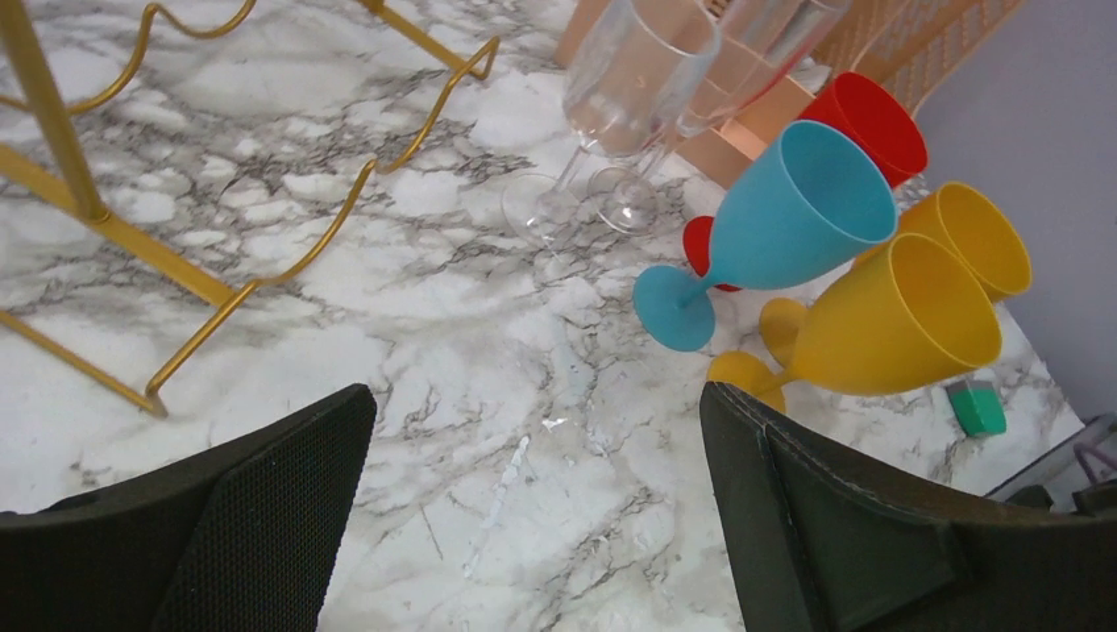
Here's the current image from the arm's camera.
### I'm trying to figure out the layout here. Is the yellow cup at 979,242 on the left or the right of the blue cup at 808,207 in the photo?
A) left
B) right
B

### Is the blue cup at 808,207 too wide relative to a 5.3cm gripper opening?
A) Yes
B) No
A

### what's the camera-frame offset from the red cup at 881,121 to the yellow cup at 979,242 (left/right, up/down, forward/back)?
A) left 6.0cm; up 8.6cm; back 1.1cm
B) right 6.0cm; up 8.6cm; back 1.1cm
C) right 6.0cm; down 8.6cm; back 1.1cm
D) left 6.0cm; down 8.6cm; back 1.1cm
C

